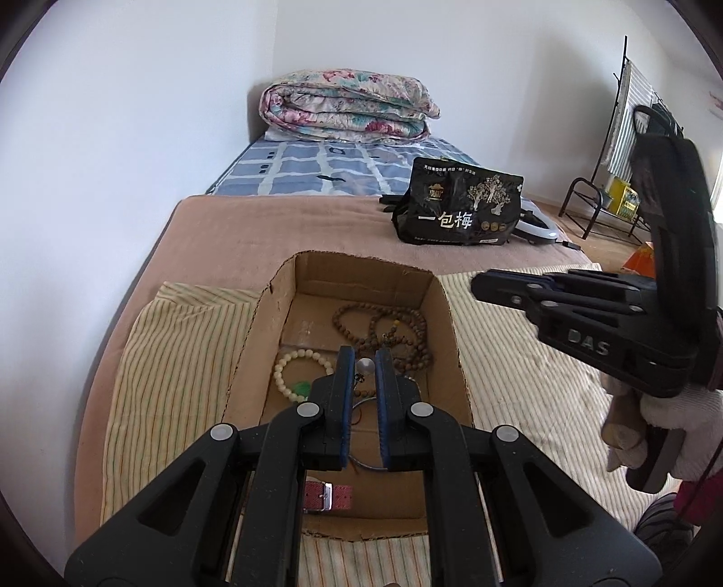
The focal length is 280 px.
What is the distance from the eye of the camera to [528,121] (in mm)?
1459

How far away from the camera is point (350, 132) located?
3.347 feet

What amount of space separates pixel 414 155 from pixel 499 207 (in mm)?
673

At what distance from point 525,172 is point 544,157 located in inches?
8.80

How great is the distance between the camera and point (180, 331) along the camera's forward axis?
26.3cm

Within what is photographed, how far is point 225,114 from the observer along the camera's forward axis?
638 millimetres

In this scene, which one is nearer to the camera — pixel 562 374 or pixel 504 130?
pixel 562 374

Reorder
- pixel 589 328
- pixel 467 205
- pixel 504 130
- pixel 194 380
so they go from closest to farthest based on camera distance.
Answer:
pixel 589 328, pixel 194 380, pixel 467 205, pixel 504 130

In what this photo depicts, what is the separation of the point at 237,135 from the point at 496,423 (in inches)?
40.67

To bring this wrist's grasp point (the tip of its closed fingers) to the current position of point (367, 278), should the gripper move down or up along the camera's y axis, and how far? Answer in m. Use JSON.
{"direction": "up", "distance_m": 0.042}

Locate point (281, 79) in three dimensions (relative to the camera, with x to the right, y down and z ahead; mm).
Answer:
(-307, -776, 812)

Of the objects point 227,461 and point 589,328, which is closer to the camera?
point 227,461

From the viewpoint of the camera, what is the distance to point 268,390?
235 mm

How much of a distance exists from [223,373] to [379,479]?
17.4cm

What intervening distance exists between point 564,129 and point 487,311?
2.165 metres

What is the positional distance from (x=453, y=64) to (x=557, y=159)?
1.151 metres

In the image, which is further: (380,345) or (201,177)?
(201,177)

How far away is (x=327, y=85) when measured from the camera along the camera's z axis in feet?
2.793

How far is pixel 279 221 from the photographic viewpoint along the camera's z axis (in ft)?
1.545

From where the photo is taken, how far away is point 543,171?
1.733 metres

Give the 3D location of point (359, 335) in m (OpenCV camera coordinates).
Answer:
(-0.003, 0.054, 0.295)

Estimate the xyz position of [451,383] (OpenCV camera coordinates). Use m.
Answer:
(0.077, 0.085, 0.222)

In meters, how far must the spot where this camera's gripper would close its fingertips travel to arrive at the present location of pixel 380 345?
0.159

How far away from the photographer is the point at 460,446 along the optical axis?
0.063 m

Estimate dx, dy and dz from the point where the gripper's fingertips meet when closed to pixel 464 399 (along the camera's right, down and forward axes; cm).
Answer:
(8.1, 5.6, 6.7)

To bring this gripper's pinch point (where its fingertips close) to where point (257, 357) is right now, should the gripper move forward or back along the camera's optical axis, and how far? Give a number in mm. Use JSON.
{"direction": "forward", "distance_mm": 89}

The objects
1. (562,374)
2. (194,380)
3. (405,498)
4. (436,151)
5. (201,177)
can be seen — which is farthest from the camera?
(436,151)
